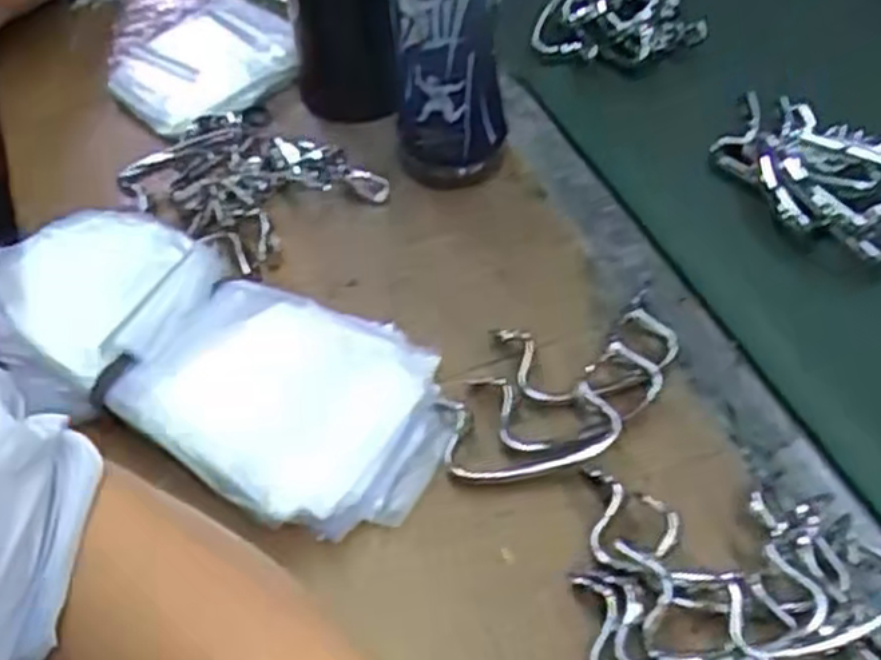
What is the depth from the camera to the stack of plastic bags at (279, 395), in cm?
50.5
